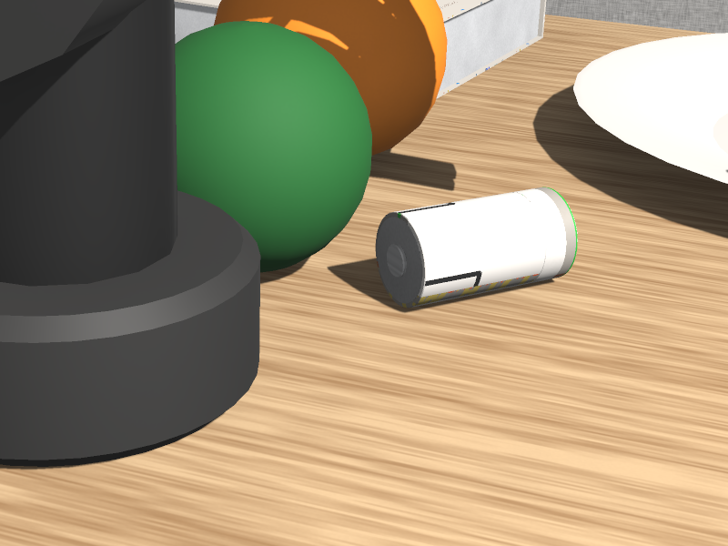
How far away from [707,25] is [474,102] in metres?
2.675

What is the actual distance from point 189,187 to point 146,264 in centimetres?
5.5

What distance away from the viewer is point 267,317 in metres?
0.370

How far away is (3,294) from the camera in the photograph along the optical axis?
292 mm

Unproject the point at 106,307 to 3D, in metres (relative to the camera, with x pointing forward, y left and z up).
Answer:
(0.288, 0.053, -0.007)

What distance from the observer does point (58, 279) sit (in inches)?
11.70

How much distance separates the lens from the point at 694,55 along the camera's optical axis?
58.9cm

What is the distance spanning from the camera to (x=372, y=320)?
370 mm

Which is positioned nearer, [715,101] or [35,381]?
[35,381]

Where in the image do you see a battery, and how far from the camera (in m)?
(475, 246), 0.371 m

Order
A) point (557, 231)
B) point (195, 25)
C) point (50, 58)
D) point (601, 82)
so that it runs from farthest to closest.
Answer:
point (195, 25) → point (601, 82) → point (557, 231) → point (50, 58)

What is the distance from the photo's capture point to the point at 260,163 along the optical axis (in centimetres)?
35.6

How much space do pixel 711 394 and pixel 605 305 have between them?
0.054 metres

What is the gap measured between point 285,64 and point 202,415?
10.3 cm

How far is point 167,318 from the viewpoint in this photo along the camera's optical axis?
0.957 ft

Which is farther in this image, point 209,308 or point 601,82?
point 601,82

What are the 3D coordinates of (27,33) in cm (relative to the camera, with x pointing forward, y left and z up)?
(26.2, 6.3, 4.5)

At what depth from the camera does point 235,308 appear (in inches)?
12.11
